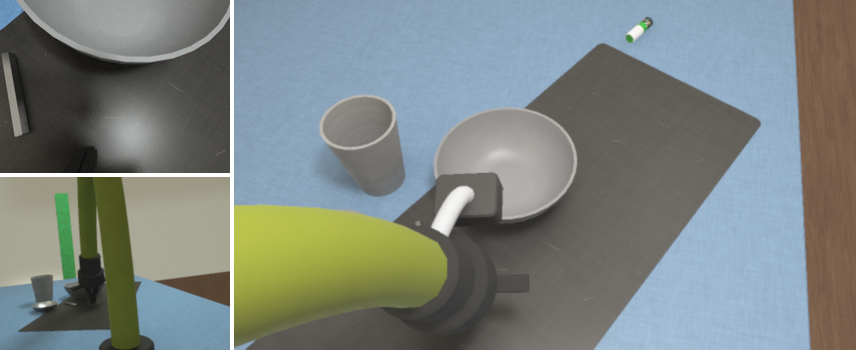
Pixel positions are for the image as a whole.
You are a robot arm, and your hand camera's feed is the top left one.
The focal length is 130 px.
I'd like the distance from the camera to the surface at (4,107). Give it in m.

0.101 meters.

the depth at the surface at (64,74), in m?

0.112 meters.

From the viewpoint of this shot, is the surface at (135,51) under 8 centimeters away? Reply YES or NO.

NO.

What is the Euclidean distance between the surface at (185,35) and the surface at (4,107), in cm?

14.6 centimeters.

